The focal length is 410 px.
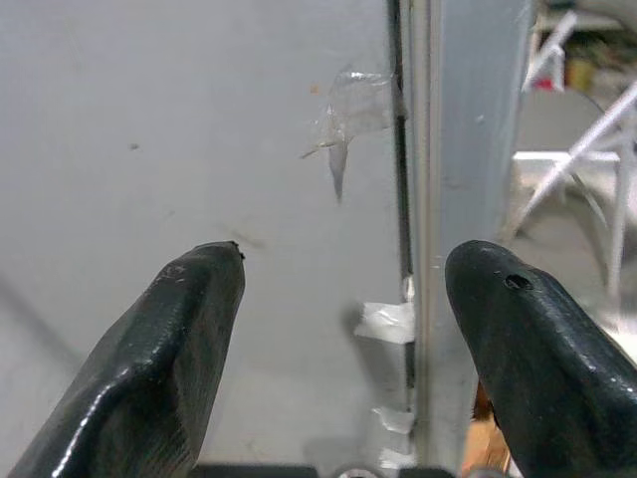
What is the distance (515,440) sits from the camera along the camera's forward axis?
2.84 inches

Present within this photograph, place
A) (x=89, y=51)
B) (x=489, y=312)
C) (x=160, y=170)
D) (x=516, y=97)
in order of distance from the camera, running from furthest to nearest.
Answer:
1. (x=160, y=170)
2. (x=89, y=51)
3. (x=516, y=97)
4. (x=489, y=312)

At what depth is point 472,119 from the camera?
0.17m

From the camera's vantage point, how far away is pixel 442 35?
153 mm

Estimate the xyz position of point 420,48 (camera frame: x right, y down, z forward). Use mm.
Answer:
(39, -76, 160)

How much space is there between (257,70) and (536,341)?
0.17 m

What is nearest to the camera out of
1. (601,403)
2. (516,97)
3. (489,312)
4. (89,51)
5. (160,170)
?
(601,403)

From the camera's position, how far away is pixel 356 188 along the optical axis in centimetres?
22.1

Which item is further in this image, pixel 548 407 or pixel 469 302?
pixel 469 302

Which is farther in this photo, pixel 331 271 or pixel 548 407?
pixel 331 271

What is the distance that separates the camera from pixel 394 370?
32.8 centimetres

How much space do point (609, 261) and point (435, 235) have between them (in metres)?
1.11

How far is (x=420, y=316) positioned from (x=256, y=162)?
0.15 m

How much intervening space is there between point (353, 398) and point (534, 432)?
1.101 feet

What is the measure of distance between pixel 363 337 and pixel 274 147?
0.536 feet

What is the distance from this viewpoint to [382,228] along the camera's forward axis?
0.24 metres

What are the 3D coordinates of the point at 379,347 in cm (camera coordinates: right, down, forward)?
(4.3, 8.5, 31.1)

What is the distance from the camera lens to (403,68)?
170mm

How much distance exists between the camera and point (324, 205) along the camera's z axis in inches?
9.28

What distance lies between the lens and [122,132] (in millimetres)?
249

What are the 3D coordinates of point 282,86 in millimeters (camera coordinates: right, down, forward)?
(-20, -73, 192)

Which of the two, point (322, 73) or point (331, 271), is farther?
point (331, 271)

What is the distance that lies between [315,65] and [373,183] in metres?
0.07
